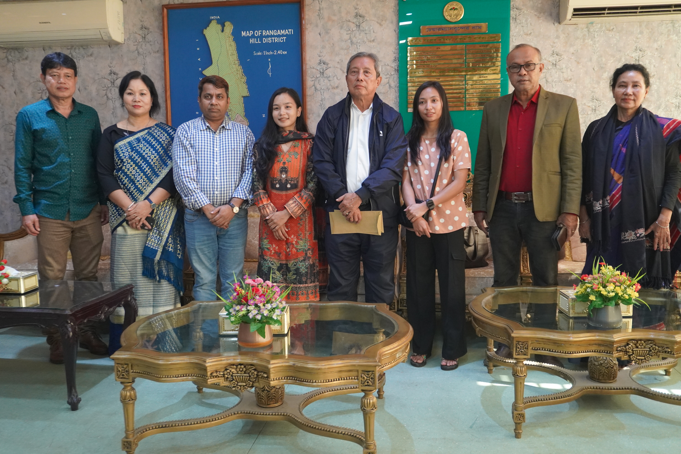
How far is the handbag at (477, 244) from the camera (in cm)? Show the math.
Edges: (475, 226), (476, 267)
Real size ≈ 26.1 cm
Size in pixels = sqrt((476 - 475)^2 + (267 - 226)^2) = 41 px
Focal length ≈ 590 px
Distance = focal length * real size / size in pixels = 590 * 26.1 / 41 = 375.6 cm
